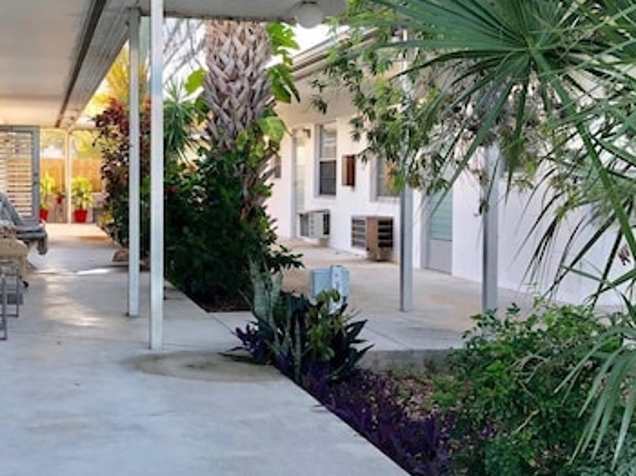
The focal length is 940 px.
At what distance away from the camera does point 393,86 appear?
832cm

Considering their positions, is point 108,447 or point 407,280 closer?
point 108,447

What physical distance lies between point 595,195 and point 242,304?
7.13m

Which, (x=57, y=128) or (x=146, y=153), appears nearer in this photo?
(x=146, y=153)

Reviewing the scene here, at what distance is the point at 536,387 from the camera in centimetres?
356

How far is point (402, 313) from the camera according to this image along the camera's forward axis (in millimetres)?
9693

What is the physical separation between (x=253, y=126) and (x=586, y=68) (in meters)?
8.10

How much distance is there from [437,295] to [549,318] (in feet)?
25.3

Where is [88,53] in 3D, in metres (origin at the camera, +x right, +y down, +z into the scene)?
(-2.75, -2.21, 11.01)

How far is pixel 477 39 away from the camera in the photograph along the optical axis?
3602mm

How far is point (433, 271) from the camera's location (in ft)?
47.4

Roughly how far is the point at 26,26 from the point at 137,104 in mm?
1558

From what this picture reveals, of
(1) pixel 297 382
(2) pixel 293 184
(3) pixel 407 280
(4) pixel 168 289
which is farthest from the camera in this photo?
(2) pixel 293 184

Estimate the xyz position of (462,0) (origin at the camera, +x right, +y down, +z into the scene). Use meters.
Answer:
(0.56, -0.92, 3.66)

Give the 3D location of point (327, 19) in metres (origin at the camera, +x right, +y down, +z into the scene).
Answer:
(0.09, -2.02, 8.59)

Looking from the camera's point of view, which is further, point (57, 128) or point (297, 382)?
point (57, 128)

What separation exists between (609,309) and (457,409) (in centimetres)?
629

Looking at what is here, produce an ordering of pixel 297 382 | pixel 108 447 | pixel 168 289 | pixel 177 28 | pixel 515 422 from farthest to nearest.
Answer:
1. pixel 177 28
2. pixel 168 289
3. pixel 297 382
4. pixel 108 447
5. pixel 515 422

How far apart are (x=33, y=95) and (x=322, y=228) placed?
641 centimetres

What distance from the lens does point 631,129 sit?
117 inches

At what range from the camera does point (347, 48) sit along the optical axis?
8.24 m

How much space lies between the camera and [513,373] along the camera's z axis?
3.58m

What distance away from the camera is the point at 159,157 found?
7.31 meters
